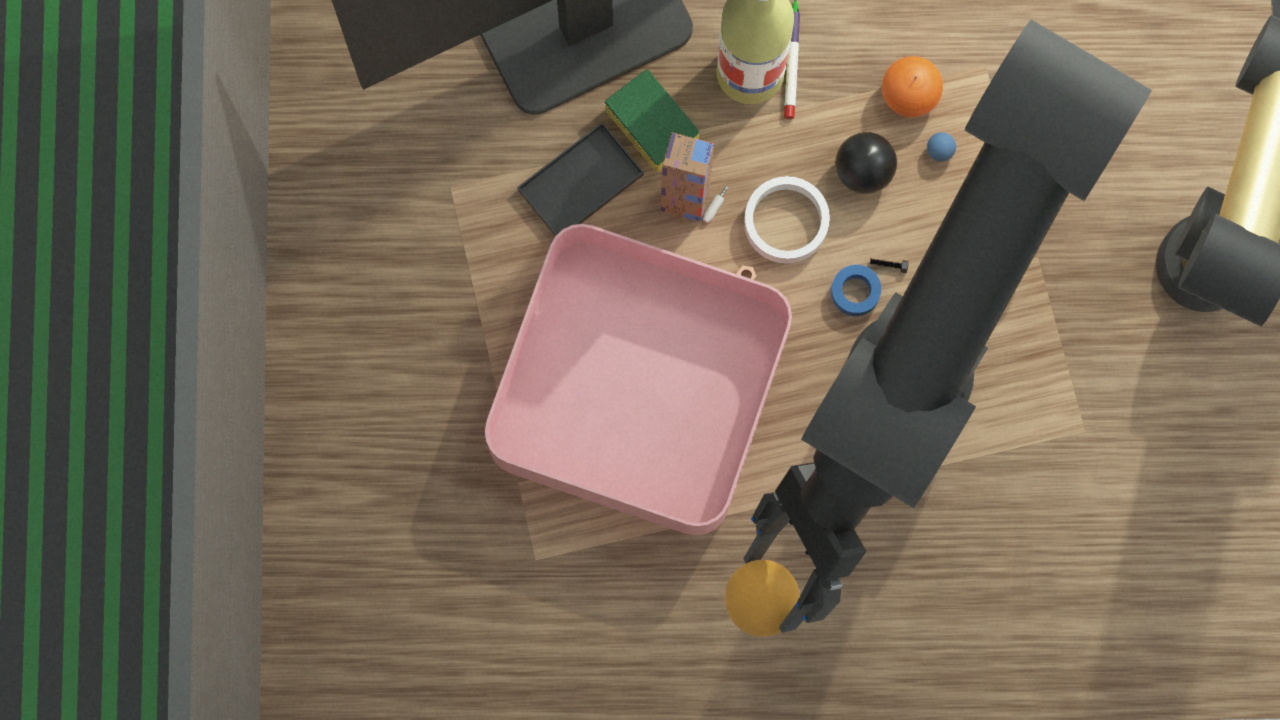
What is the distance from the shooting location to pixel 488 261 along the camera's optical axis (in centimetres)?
293.1

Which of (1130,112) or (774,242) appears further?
(774,242)

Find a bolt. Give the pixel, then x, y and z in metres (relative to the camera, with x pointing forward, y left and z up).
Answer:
(891, 264), at (2.922, -0.277, 0.105)

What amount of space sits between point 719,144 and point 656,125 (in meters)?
0.08

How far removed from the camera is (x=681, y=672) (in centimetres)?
284.3

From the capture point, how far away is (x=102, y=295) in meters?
3.70

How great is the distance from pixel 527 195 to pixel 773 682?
60.0 centimetres

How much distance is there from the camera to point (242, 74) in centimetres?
276.2

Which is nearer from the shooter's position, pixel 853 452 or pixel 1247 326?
pixel 853 452

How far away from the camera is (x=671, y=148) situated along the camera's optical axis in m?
2.76

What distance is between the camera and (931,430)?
7.373ft

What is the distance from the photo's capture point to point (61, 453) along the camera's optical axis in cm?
365.5

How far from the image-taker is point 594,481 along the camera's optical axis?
2.88 metres

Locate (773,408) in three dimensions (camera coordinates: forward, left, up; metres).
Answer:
(2.899, -0.146, -0.053)

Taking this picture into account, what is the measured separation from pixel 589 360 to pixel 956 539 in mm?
443

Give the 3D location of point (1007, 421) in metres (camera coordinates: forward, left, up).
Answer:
(2.897, -0.401, -0.067)

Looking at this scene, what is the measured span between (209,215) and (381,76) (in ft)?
1.25

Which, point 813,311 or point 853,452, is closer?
point 853,452
